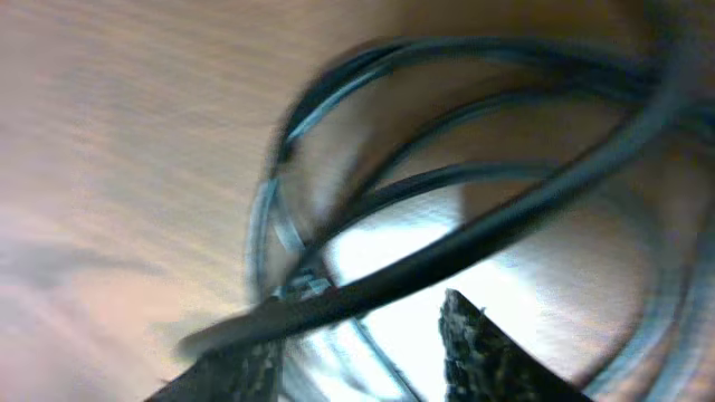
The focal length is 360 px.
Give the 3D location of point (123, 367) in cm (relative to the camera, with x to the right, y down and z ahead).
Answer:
(-12.9, 9.4, 20.0)

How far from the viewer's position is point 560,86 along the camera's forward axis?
3.80 inches

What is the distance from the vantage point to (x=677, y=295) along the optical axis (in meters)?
0.10

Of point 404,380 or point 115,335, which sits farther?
point 115,335

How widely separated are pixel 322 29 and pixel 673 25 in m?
0.09

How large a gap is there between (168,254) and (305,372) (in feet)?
0.26

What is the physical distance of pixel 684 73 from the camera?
0.09 metres

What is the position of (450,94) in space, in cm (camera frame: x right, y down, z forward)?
(2.8, -3.1, 10.6)

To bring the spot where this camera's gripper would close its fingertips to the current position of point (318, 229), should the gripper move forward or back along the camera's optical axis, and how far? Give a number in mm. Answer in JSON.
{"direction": "forward", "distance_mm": 37}

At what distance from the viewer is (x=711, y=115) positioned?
88 millimetres

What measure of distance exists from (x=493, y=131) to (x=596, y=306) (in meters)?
0.06

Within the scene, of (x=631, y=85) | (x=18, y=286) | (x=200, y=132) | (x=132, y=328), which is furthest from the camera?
(x=18, y=286)

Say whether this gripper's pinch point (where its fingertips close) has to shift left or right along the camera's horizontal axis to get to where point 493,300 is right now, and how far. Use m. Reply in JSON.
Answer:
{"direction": "right", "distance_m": 0.047}

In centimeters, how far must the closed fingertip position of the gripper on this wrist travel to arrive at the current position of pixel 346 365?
5.6

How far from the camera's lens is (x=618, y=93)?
93 mm

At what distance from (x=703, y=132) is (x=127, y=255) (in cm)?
21.5

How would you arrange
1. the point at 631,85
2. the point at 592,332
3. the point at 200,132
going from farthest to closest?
the point at 200,132 > the point at 592,332 > the point at 631,85

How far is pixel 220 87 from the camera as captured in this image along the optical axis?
128mm

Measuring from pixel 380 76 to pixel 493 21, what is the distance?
34mm

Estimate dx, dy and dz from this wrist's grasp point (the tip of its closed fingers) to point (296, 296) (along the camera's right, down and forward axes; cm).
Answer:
(-2.2, 0.2, 4.2)

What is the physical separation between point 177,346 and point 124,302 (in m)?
0.04

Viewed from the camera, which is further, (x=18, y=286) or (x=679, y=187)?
(x=18, y=286)

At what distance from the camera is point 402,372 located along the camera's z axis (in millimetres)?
137

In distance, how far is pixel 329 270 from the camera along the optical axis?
0.14 metres

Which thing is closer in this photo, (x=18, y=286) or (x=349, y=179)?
(x=349, y=179)

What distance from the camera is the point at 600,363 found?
11.6 centimetres

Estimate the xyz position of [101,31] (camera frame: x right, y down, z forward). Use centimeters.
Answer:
(-9.7, -6.4, 13.7)
